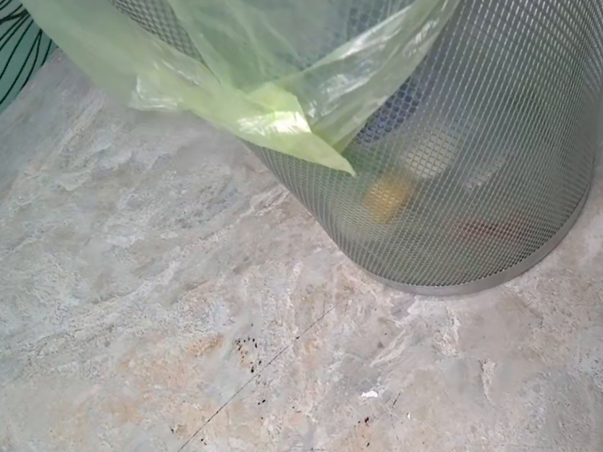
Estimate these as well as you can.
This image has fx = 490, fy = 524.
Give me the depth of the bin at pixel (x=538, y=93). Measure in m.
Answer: Roughly 0.203 meters
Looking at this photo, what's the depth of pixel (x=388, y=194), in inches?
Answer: Roughly 9.4 inches
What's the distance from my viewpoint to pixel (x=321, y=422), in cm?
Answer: Roughly 32.8 centimeters
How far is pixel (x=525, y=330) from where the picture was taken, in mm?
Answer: Roughly 289 millimeters
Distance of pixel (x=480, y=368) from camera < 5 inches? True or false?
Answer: False
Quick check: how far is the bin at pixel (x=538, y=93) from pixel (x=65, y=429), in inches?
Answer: Roughly 16.0 inches
